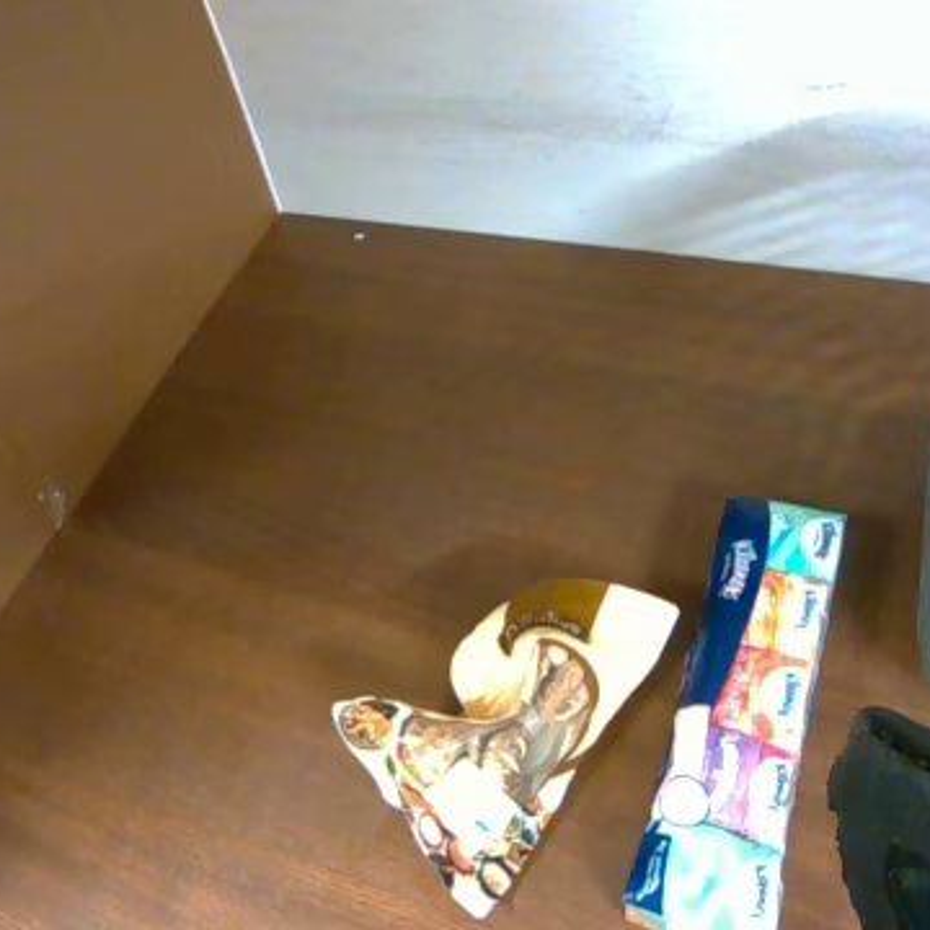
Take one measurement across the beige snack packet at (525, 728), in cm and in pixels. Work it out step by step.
Physical size ≈ 19.6 cm
Edge pixels: (404, 814), (670, 627)
Apparent size = √((670 - 404)² + (814 - 627)²) = 325 px
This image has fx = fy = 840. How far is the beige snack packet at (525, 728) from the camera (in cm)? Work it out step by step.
Depth = focal length · physical size / apparent size = 840 · 19.6 / 325 = 50.7 cm
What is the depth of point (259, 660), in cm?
60.6
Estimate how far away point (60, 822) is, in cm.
56.0
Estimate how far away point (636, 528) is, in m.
0.615
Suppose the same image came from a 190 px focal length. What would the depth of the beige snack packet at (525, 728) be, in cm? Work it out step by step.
Depth = focal length · physical size / apparent size = 190 · 19.6 / 325 = 11.5 cm
